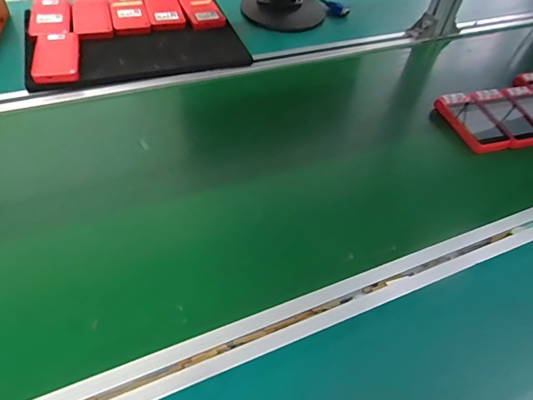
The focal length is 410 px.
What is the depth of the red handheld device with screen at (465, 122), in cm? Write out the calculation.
Endpoints: (445, 94), (496, 151)
True size ≈ 11.8 cm
Apparent size = √((496 - 445)² + (151 - 94)²) = 76 px
Distance = focal length × true size / apparent size = 410 × 11.8 / 76 = 63.7 cm
